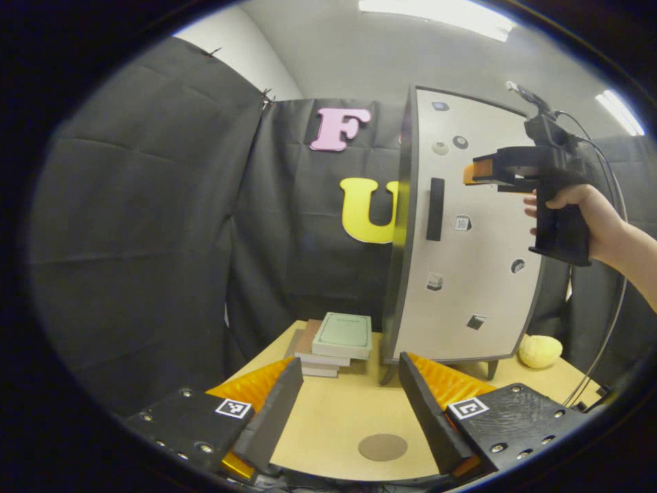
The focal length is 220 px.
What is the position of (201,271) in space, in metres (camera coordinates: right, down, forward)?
(-0.574, 0.123, 0.863)

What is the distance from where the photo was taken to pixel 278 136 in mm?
1068

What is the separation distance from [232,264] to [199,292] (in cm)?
25.3

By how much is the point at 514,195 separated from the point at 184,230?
3.694ft

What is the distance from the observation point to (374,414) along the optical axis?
0.356 m

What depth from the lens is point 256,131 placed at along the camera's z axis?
3.489 feet

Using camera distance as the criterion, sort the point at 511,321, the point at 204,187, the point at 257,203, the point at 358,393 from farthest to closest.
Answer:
the point at 257,203, the point at 204,187, the point at 358,393, the point at 511,321

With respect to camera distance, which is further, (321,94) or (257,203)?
(321,94)

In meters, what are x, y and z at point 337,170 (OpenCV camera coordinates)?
(0.039, -0.422, 1.008)

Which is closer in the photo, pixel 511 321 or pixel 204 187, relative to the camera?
pixel 511 321

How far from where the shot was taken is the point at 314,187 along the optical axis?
1020 mm

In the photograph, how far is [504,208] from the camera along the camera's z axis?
0.385m

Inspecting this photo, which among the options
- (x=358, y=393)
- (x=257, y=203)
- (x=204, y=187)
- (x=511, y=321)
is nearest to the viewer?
(x=511, y=321)

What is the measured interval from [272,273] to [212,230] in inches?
14.83

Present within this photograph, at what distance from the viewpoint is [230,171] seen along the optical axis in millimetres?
967

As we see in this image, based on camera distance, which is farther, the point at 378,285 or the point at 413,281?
the point at 378,285

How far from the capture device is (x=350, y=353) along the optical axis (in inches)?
21.52

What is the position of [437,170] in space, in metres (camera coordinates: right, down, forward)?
(0.245, -0.199, 0.428)

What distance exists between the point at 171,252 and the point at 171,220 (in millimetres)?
144

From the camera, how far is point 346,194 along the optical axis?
98.5 cm

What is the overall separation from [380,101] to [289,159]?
0.661 metres

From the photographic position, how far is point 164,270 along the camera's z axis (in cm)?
68.7

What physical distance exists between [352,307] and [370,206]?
1.775 feet
